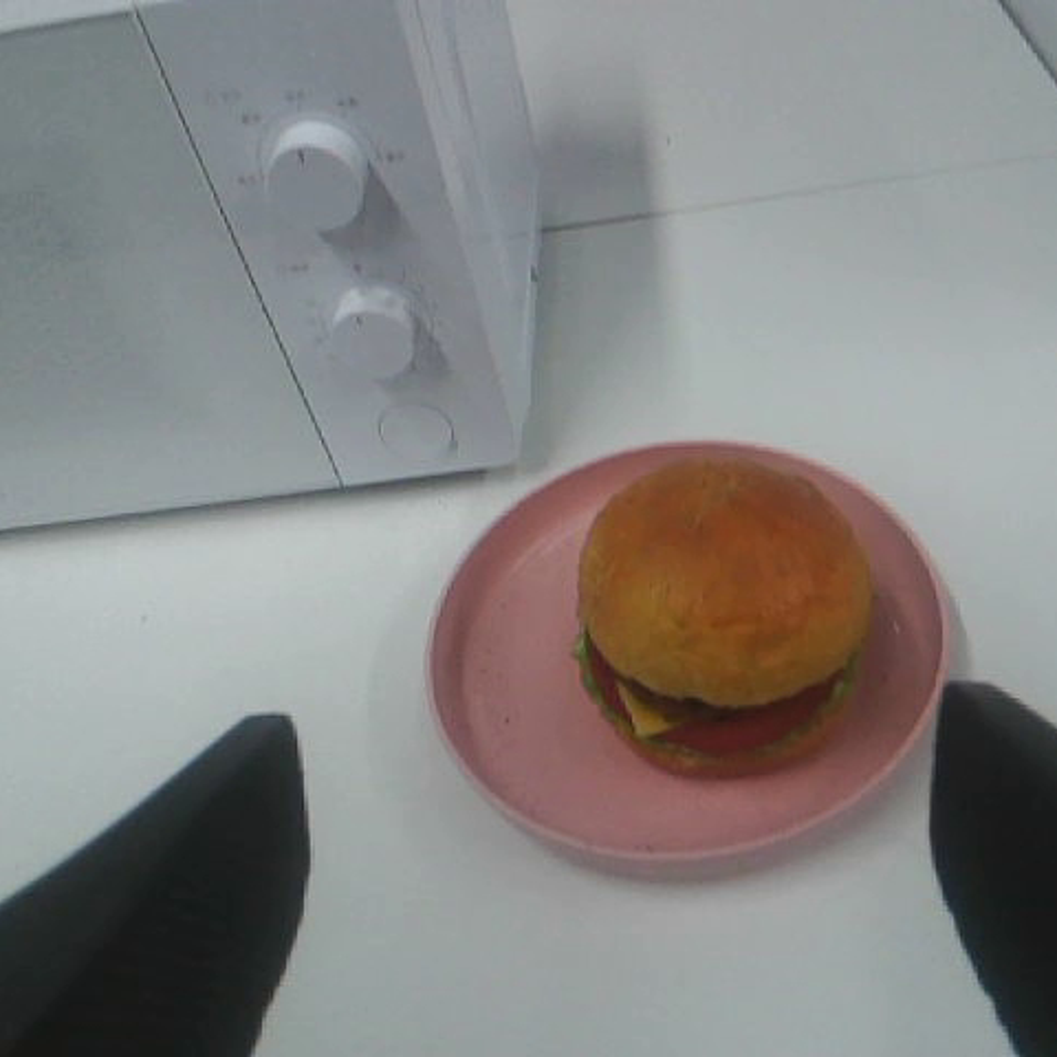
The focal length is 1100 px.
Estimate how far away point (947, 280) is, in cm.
61.9
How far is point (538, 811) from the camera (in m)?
0.41
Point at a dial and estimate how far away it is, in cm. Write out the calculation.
Location: (322, 172)
Edge pixels: (306, 229), (324, 121)
Size in the image = sqrt((324 - 306)**2 + (229 - 121)**2) = 109 px
Physical size ~ 4.1 cm
Depth = focal length * physical size / size in the image = 1100 * 4.1 / 109 = 41.4 cm
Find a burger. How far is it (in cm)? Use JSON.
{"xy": [727, 606], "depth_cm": 35.7}
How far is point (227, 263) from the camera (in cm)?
45.8
